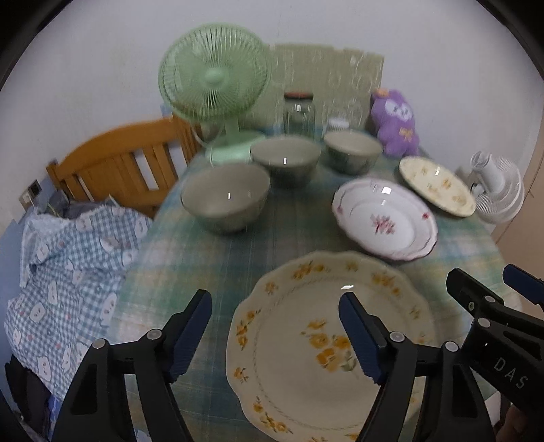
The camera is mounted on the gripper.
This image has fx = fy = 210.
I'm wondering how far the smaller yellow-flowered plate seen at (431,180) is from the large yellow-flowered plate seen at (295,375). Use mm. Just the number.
497
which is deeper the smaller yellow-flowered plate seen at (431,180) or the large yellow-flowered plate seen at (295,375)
smaller yellow-flowered plate
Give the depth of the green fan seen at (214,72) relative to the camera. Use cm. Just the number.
26.7
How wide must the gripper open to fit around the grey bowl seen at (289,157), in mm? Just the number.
102
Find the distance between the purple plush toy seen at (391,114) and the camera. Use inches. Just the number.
16.6
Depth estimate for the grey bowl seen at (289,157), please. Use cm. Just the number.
38.8
